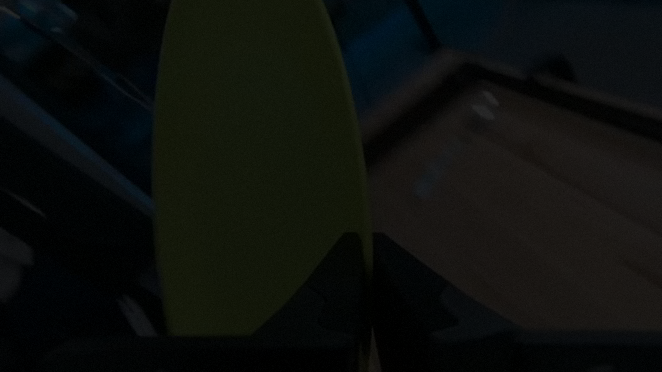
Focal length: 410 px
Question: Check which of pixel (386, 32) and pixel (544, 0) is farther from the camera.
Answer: pixel (386, 32)

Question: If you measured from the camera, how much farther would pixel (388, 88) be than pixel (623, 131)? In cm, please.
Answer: 238.3 cm

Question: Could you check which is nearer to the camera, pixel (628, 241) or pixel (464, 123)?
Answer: pixel (628, 241)

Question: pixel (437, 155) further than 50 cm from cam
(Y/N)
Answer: Y

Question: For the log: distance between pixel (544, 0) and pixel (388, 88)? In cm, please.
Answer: 109.7 cm

